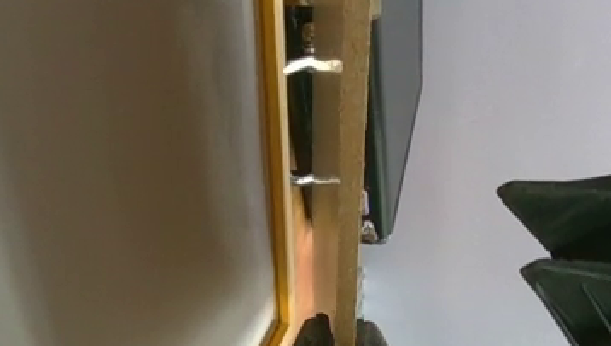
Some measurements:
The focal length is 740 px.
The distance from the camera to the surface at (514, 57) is 0.744 m.
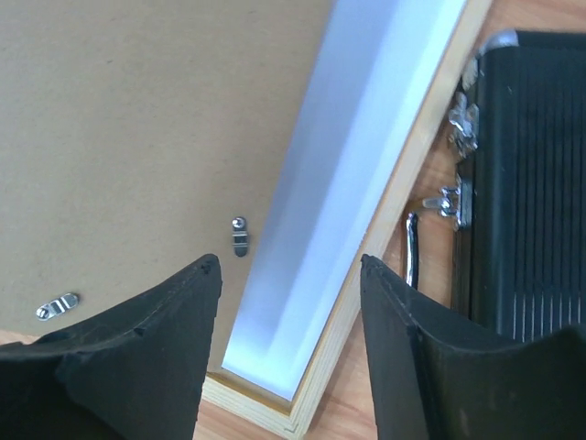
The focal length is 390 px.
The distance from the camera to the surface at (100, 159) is 0.205 m.
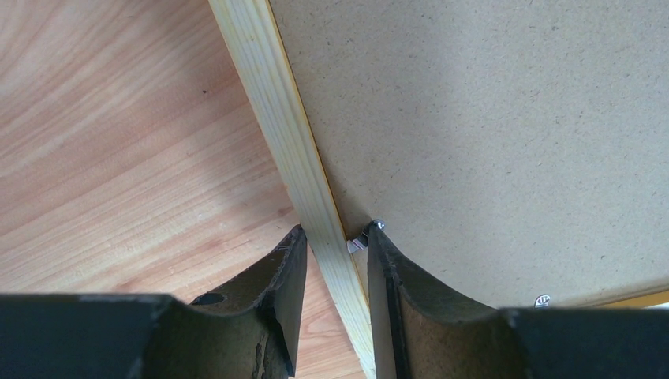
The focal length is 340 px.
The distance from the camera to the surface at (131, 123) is 0.126 m.
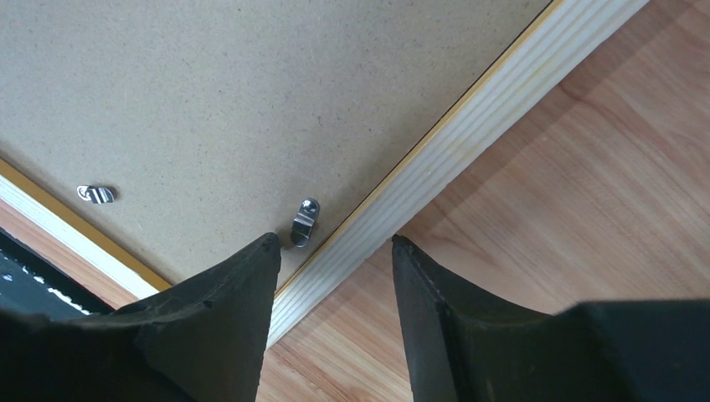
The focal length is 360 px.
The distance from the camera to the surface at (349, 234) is 0.139 m.
